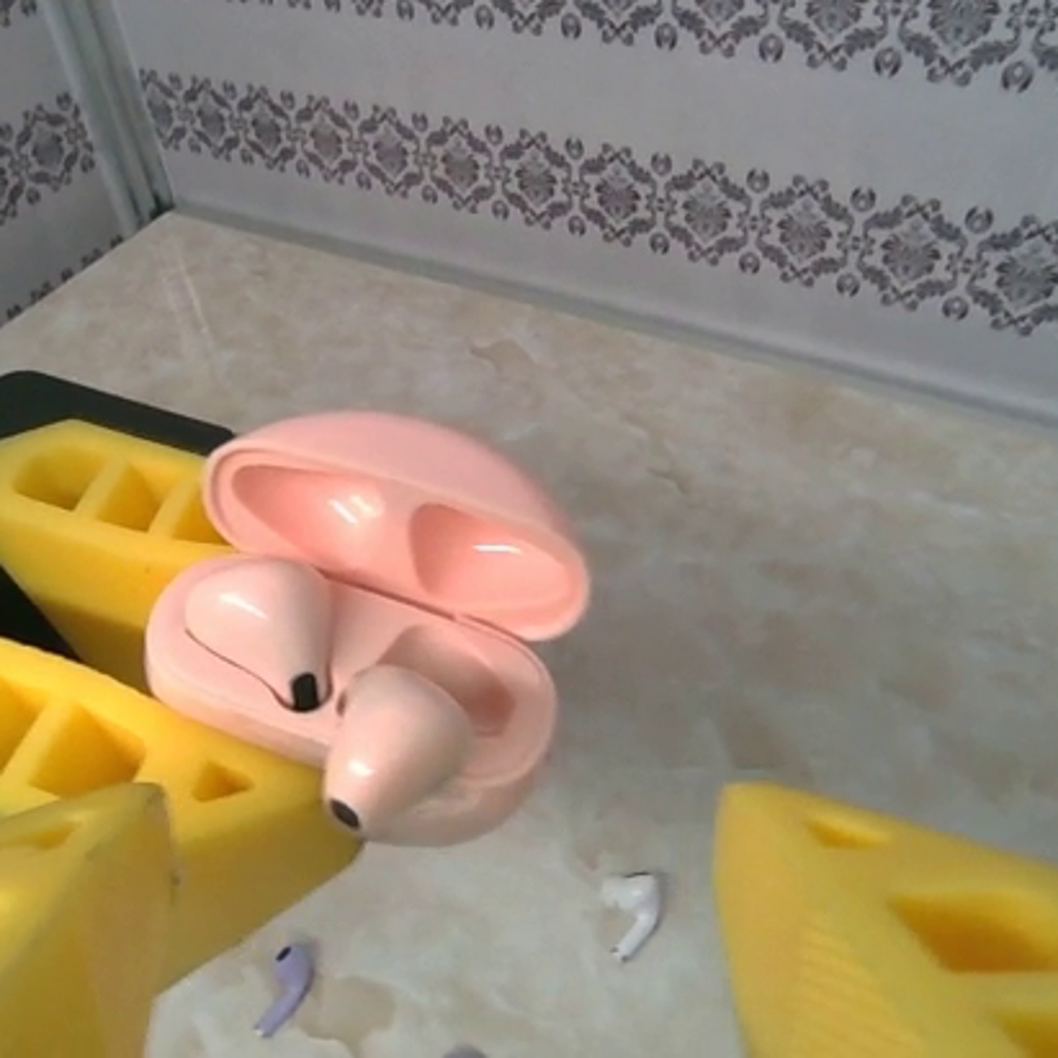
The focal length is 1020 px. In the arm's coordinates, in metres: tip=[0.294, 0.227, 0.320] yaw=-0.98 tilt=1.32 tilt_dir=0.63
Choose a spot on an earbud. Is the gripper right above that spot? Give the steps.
Earbud: at (258, 613)
Going straight down, the gripper lands: below the picture
Offset right in the picture ~ -0.019 m
Offset up in the picture ~ 0.024 m
Picture right, in the arm's axes = (cos(yaw), sin(yaw)) = (cos(-0.98), sin(-0.98)) = (0.557, -0.830)
Picture up, in the arm's axes = (-sin(yaw), cos(yaw)) = (0.830, 0.557)
Move = offset right * picture right + offset up * picture up = -0.019 * (0.557, -0.830) + 0.024 * (0.830, 0.557) = (0.009, 0.029) m
New position = tip + move = (0.294, 0.227) + (0.009, 0.029) = (0.303, 0.256) m
Length of the move = sqrt(0.009**2 + 0.029**2) = 0.030 m
Lined up (within 0.02 m)? 0.030 >= 0.02, so no
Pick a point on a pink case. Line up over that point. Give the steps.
Pink case: at (451, 562)
Going straight down, the gripper lands: below the picture
Offset right in the picture ~ 0.001 m
Offset up in the picture ~ 0.033 m
Picture right, in the arm's axes = (cos(yaw), sin(yaw)) = (cos(-0.98), sin(-0.98)) = (0.557, -0.830)
Picture up, in the arm's axes = (-sin(yaw), cos(yaw)) = (0.830, 0.557)
Move = offset right * picture right + offset up * picture up = 0.001 * (0.557, -0.830) + 0.033 * (0.830, 0.557) = (0.028, 0.018) m
New position = tip + move = (0.294, 0.227) + (0.028, 0.018) = (0.322, 0.245) m
Length of the move = sqrt(0.028**2 + 0.018**2) = 0.033 m
Lined up already (within 0.02 m)? 0.033 >= 0.02, so no
